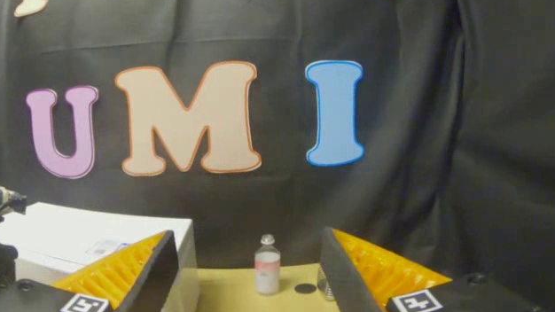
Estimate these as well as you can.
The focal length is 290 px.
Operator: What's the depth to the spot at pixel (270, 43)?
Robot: About 63.8 cm.
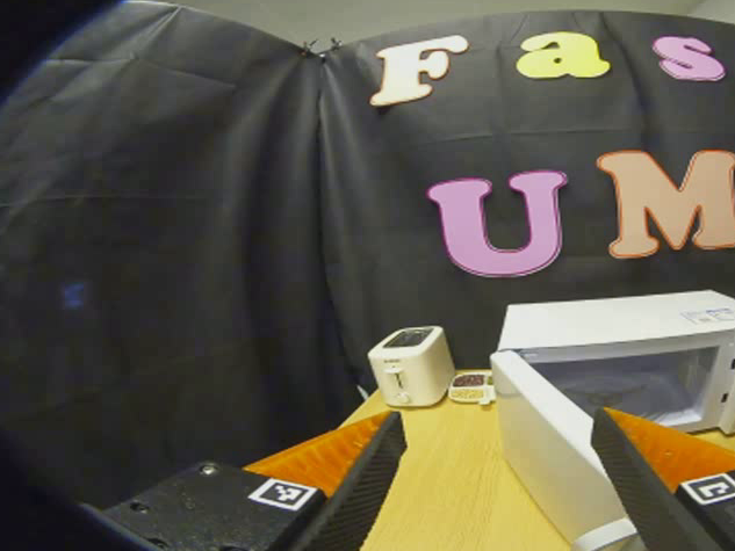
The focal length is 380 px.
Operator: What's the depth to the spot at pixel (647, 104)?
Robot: About 53.6 cm.
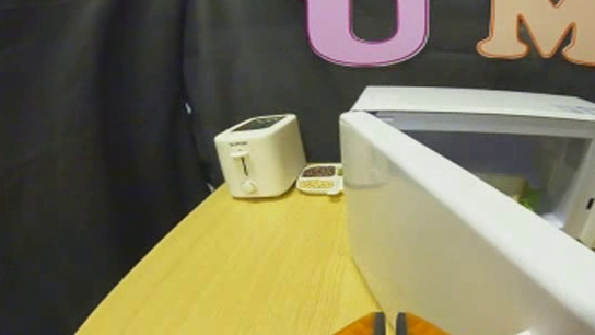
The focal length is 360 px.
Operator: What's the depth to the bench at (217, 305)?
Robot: About 38.2 cm.
